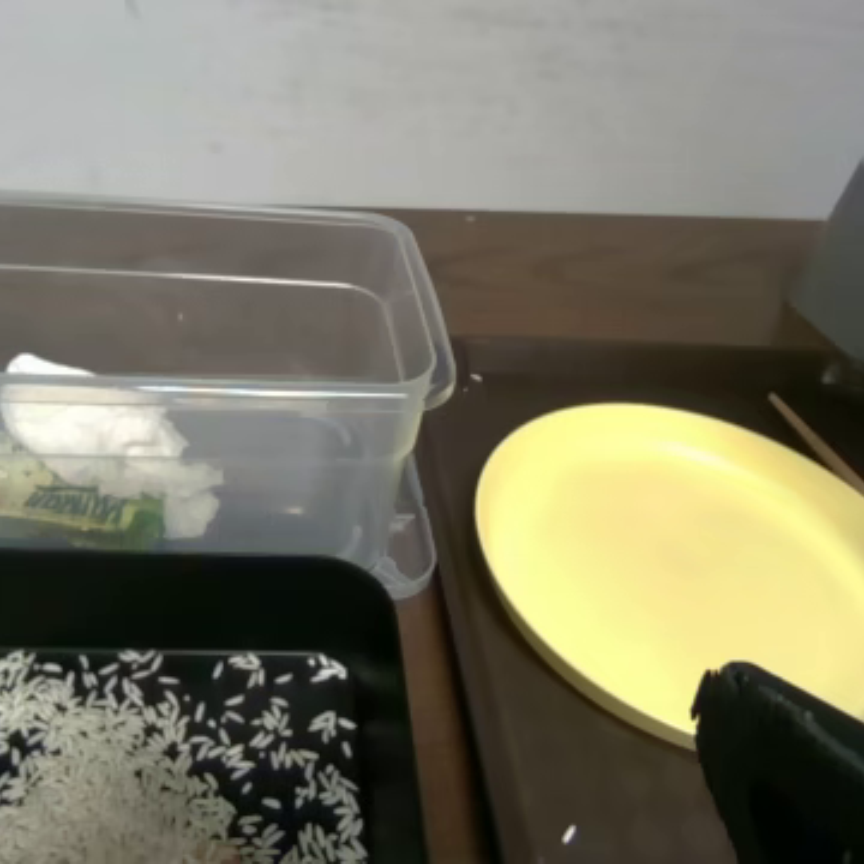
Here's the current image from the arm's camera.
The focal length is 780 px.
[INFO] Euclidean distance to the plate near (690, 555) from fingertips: 27.7 cm
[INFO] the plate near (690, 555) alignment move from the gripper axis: right 14.8 cm / down 11.9 cm
